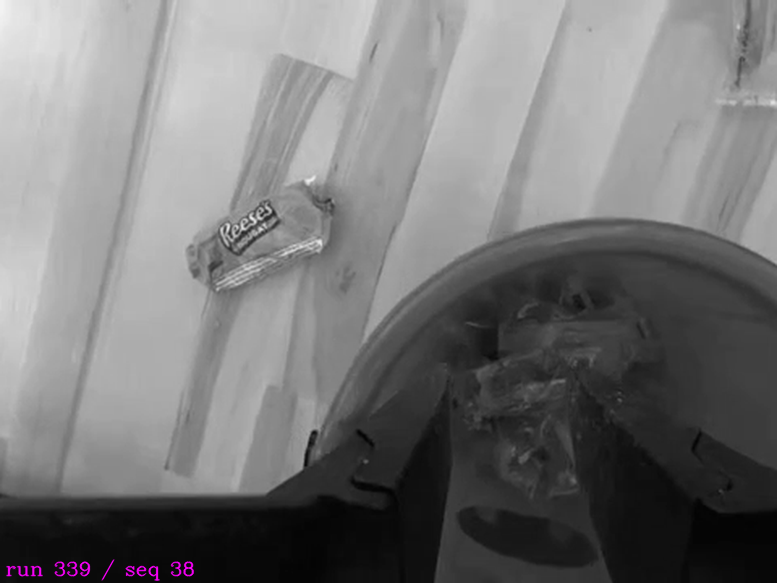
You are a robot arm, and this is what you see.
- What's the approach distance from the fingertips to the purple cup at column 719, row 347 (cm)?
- 7.5 cm
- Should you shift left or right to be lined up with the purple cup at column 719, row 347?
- Right
